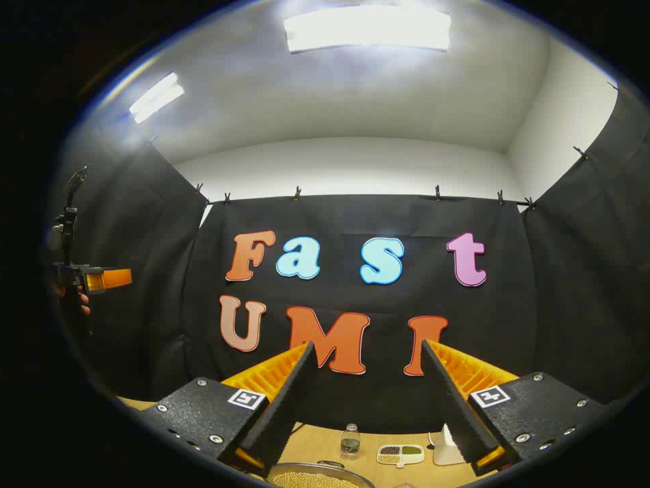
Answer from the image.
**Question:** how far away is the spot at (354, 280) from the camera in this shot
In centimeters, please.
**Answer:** approximately 74.0 cm

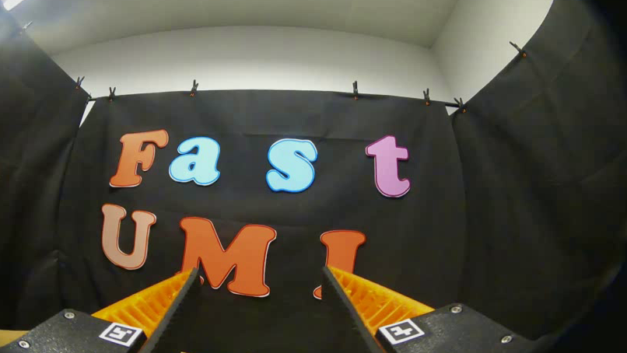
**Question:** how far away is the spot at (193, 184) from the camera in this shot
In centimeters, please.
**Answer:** approximately 72.9 cm

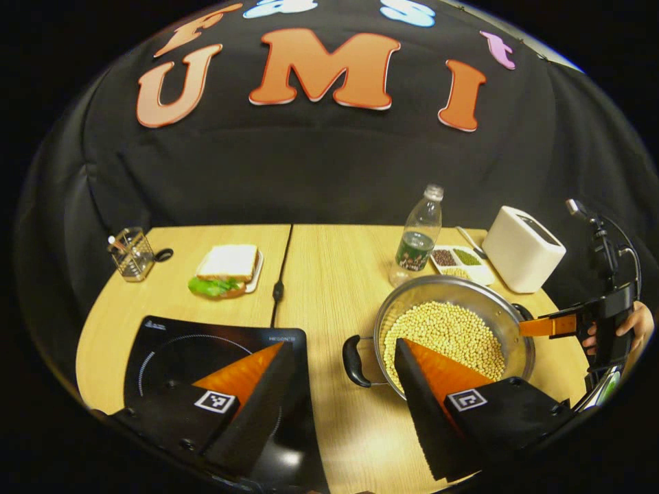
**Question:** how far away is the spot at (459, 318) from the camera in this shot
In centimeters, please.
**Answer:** approximately 31.2 cm

